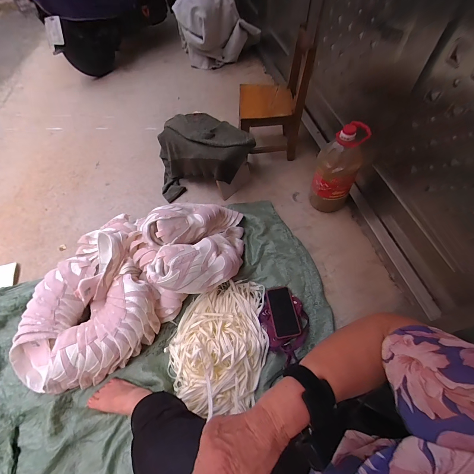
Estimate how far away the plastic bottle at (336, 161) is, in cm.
101.4
